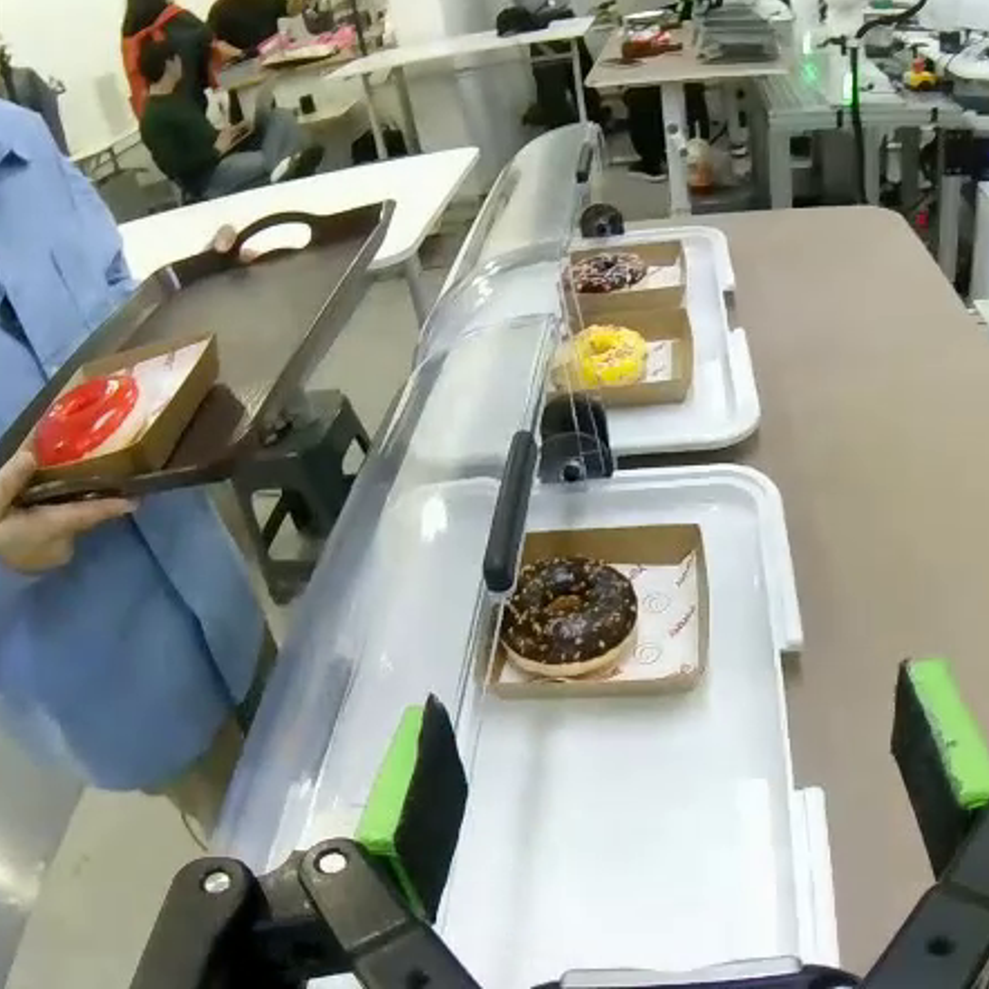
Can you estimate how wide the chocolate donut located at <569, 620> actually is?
0.085 metres
